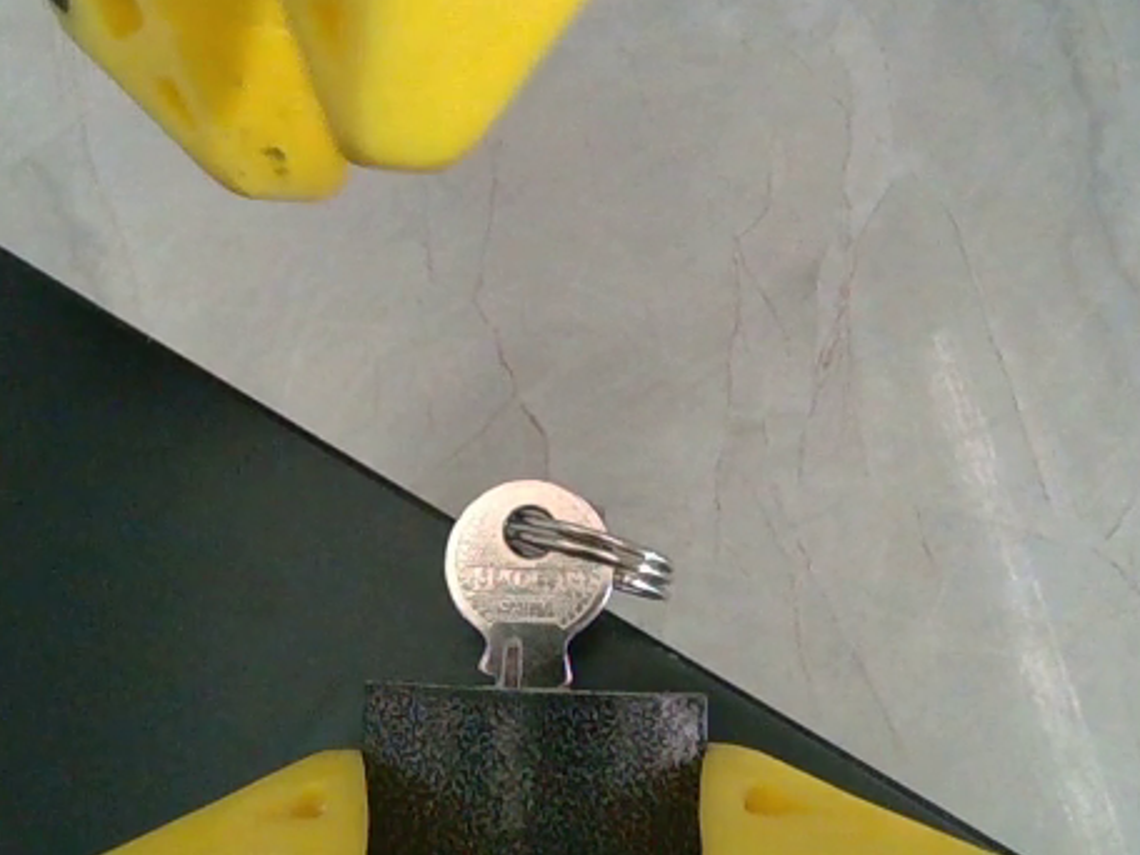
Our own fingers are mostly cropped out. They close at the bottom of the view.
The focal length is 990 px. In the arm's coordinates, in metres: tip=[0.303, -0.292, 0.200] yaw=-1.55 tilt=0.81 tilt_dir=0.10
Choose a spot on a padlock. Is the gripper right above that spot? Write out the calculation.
Padlock: at (533, 821)
Going straight down, the gripper lands at: (536, 814)
Error right in the image ≈ 0.001 m
Error up in the image ≈ -0.001 m
Image right, in the arm's axes = (cos(yaw), sin(yaw)) = (cos(-1.55), sin(-1.55)) = (0.021, -1.000)
Image up, in the arm's axes = (-sin(yaw), cos(yaw)) = (1.000, 0.021)
Move = error right × image right + error up × image up = 0.001 × (0.021, -1.000) + (-0.001) × (1.000, 0.021) = (-0.001, -0.001) m
Target = tip + move = (0.303, -0.292) + (-0.001, -0.001) = (0.302, -0.293) m
Distance to move = √((-0.001)² + (-0.001)²) = 0.001 m
Lined up (within 0.02 m)? 0.001 < 0.02, so yes
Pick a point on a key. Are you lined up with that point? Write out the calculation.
Key: at (521, 568)
Going straight down, the gripper lands at: (536, 814)
Error right in the image ≈ -0.001 m
Error up in the image ≈ 0.022 m
Image right, in the arm's axes = (cos(yaw), sin(yaw)) = (cos(-1.55), sin(-1.55)) = (0.021, -1.000)
Image up, in the arm's axes = (-sin(yaw), cos(yaw)) = (1.000, 0.021)
Move = error right × image right + error up × image up = -0.001 × (0.021, -1.000) + 0.022 × (1.000, 0.021) = (0.022, 0.001) m
Target = tip + move = (0.303, -0.292) + (0.022, 0.001) = (0.325, -0.291) m
Distance to move = √(0.022² + 0.001²) = 0.022 m
Lined up (within 0.02 m)? 0.022 ≥ 0.02, so no
